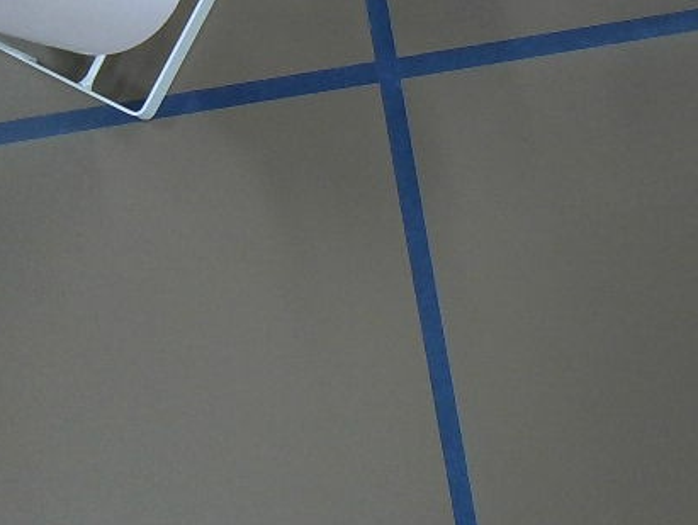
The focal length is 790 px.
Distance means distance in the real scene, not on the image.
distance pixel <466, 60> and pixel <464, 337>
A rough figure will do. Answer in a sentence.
Measured in 3D, the distance from pixel <466, 60> to pixel <464, 337> is 0.13 m.
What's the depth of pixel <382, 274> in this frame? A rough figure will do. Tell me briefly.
Looking through the camera, pixel <382, 274> is about 0.37 m away.
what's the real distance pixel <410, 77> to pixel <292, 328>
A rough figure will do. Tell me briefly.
The estimated distance from pixel <292, 328> to pixel <410, 77> is 0.13 m.
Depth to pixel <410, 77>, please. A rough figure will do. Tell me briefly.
The distance between the lens and pixel <410, 77> is 0.36 m.
